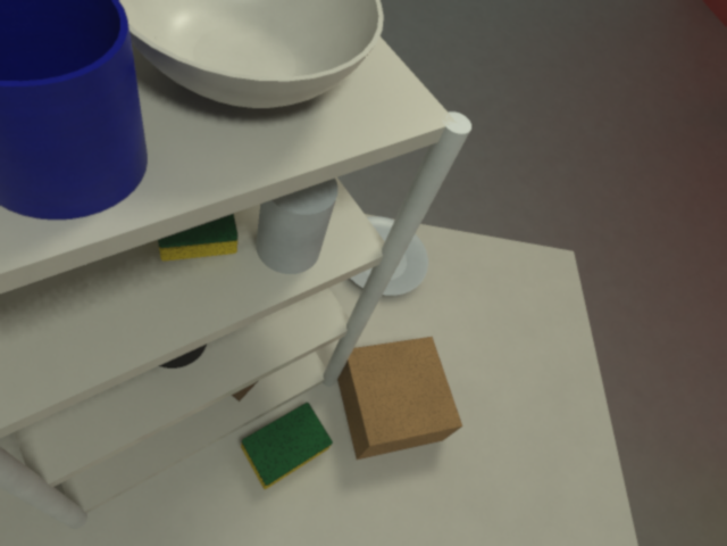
depth check: the box at (x=397, y=397) vs the bowl at (x=256, y=44), which is farther
A) the bowl B) the box
=> B
What distance is the cylinder at (x=295, y=228) from the camera at?
A) 73.5 inches B) 156.9 inches C) 16.1 inches D) 34.4 inches
=> C
What's the distance from my viewpoint to the sponge at (x=285, y=445)?
A) 7.0 inches B) 17.3 inches C) 27.2 inches D) 11.0 inches
=> C
How far does pixel (x=433, y=149) lie from the point of view of this shot?
A) 25.4 inches B) 15.2 inches
=> B
